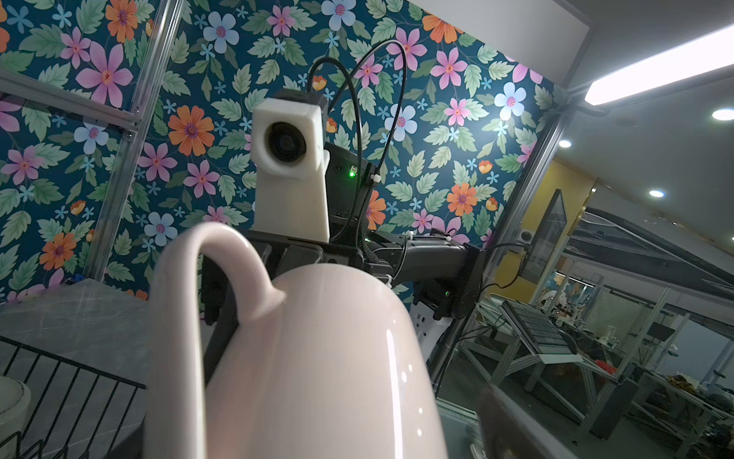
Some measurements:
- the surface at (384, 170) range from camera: 81.5 centimetres
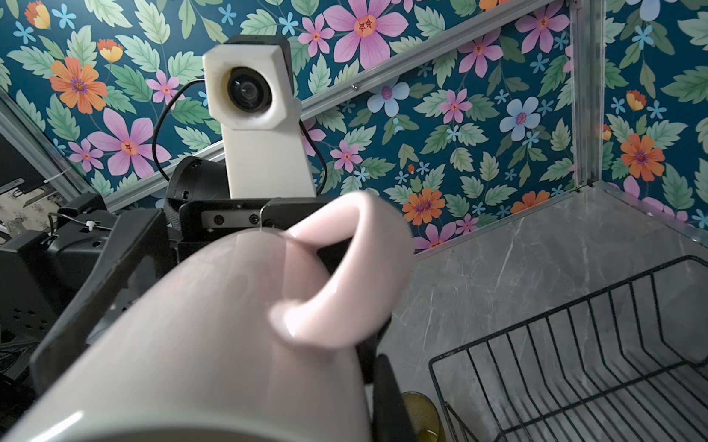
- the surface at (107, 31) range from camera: 48.5 centimetres
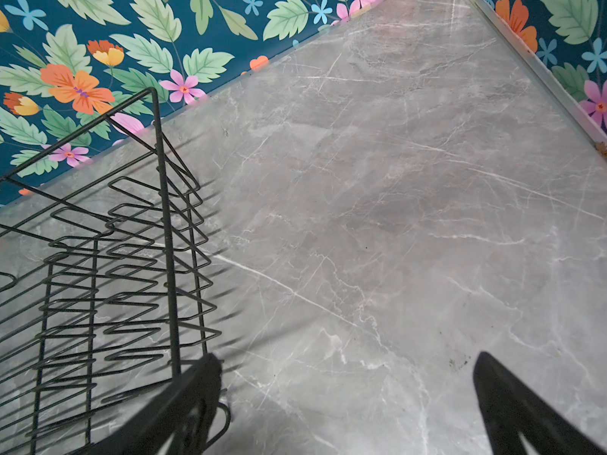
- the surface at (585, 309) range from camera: 17.9 centimetres
